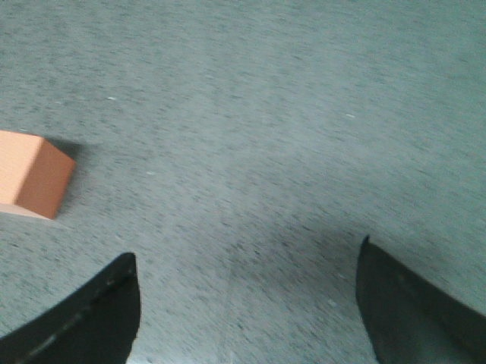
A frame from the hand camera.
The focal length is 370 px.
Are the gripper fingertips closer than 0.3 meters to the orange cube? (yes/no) yes
